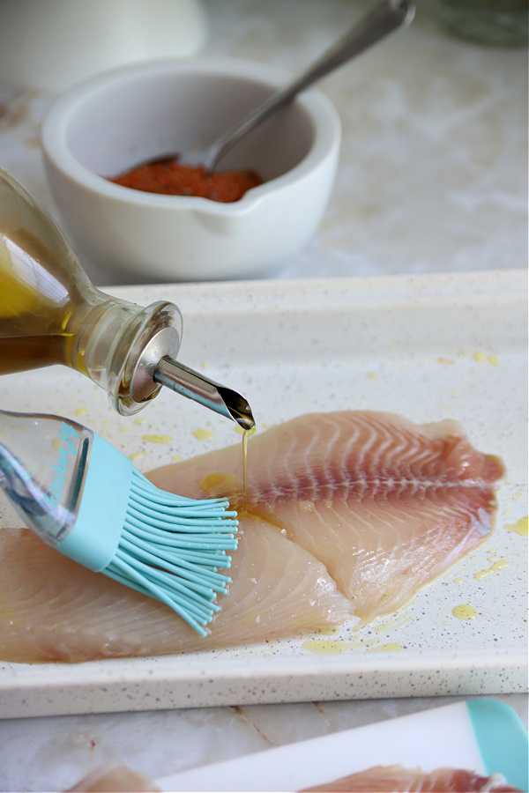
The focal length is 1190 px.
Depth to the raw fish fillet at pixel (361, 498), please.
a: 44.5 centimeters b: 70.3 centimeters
a

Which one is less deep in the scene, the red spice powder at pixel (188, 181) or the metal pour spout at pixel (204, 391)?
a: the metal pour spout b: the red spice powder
a

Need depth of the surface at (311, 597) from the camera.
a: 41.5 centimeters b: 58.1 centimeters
a

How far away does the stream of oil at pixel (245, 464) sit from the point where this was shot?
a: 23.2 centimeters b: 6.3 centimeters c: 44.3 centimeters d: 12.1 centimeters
c

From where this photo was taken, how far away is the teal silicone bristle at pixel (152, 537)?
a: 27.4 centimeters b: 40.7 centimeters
b

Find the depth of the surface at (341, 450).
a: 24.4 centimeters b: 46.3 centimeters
b

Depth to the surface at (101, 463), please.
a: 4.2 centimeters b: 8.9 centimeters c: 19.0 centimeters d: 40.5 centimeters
d

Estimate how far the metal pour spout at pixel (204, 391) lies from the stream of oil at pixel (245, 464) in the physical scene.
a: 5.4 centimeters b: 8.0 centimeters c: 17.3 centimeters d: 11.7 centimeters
a

